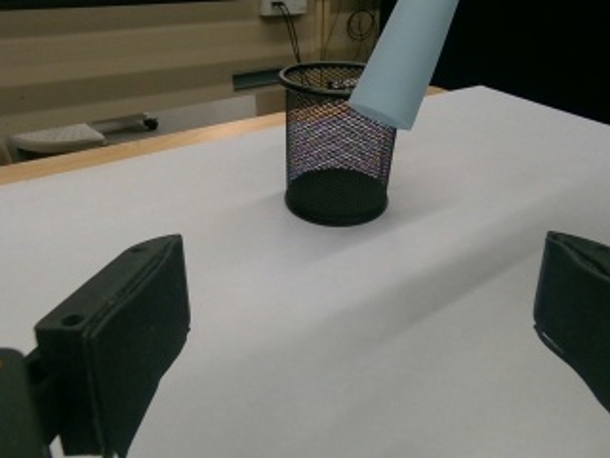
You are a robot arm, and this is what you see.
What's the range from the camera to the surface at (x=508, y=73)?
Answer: About 1.057 m.
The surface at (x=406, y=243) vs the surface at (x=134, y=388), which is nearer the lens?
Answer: The surface at (x=134, y=388).
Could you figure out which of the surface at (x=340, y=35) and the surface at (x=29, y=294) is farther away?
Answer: The surface at (x=340, y=35).
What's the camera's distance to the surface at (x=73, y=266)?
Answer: About 0.270 m.
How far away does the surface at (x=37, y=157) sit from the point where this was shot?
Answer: About 1.758 m.
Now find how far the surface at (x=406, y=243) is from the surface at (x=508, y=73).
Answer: About 0.985 m.
